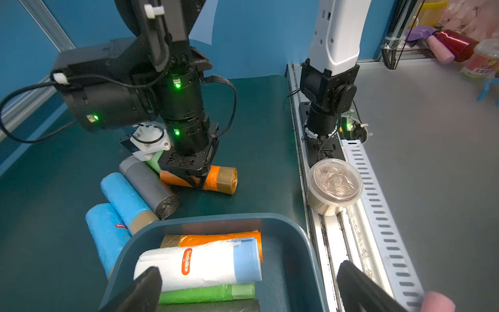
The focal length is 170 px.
1. Tell me whether the storage box at pixel (x=305, y=243) sits left of the fingers.
1: Yes
2: No
2
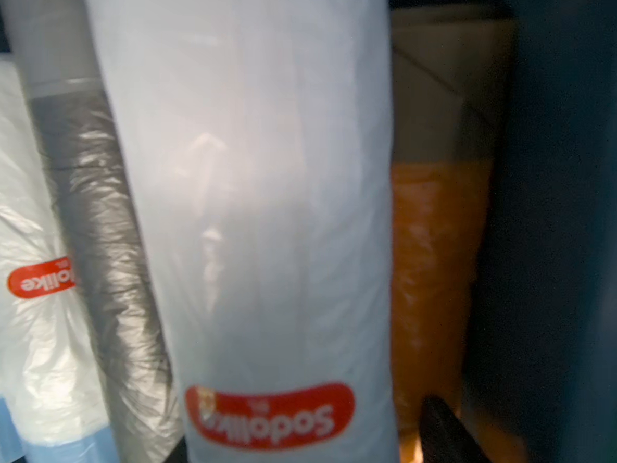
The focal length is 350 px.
2. Tell me whether the orange roll at pixel (x=434, y=256) sits left of the fingers.
1: No
2: Yes
1
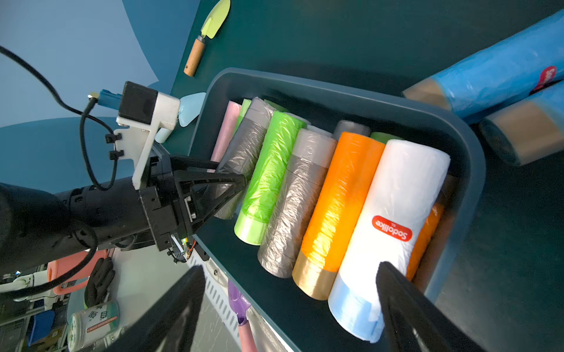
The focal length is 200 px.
3. Tell me whether the orange roll at pixel (x=341, y=195) sits left of the fingers.
1: Yes
2: No
2
